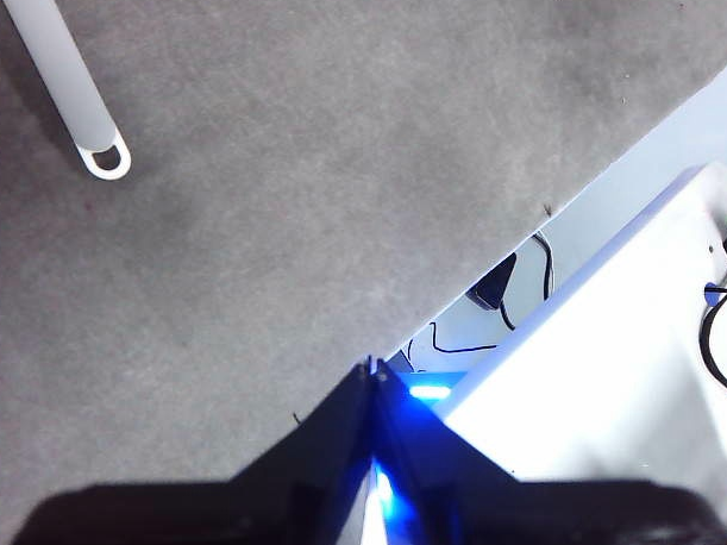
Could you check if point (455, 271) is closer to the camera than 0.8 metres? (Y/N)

Y

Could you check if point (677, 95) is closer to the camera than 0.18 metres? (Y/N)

N

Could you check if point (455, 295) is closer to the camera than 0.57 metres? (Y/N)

Y

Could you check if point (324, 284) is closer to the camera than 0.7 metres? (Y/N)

Y

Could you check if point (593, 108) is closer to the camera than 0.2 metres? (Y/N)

N

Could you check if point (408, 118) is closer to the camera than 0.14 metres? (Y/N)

N

